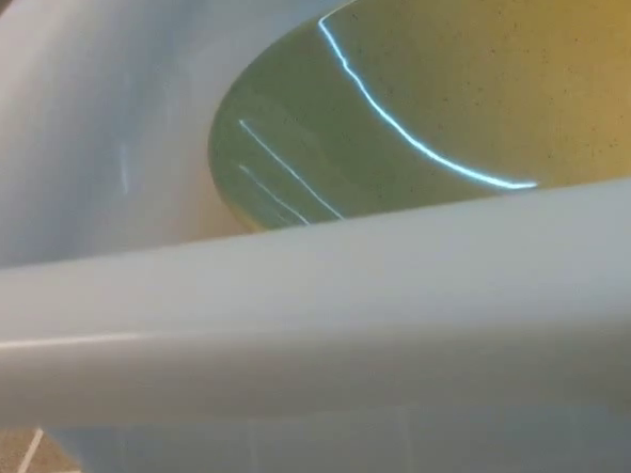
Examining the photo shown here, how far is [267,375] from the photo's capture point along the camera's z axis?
130 millimetres

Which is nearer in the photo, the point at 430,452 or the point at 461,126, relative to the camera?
the point at 430,452

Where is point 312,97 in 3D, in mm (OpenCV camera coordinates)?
(-1, -46, 326)

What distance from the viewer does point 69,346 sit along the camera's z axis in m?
0.135

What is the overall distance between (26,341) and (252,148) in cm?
16.0

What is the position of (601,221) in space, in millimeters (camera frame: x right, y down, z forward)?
(39, -2, 127)

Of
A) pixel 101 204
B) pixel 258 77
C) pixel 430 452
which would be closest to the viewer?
pixel 430 452

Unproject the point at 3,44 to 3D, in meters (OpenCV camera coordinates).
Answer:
(-0.071, -0.045, 0.241)

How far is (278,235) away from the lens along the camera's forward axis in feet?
0.473

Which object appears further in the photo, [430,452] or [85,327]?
[430,452]

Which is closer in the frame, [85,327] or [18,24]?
[85,327]

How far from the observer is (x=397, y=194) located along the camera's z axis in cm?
33.0

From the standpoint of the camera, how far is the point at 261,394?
0.430 ft

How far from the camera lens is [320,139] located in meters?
0.322

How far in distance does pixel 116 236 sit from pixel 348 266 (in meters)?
0.116

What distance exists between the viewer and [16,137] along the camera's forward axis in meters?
0.213

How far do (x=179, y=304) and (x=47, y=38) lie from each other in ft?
0.421

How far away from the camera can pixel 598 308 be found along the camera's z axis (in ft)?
0.383

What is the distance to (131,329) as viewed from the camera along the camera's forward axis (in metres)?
0.134

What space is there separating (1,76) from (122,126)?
0.124 feet

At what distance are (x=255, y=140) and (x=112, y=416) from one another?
0.541 feet

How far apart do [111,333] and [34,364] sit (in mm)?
11

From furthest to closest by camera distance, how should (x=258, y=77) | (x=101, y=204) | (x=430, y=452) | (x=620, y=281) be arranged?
(x=258, y=77), (x=101, y=204), (x=430, y=452), (x=620, y=281)
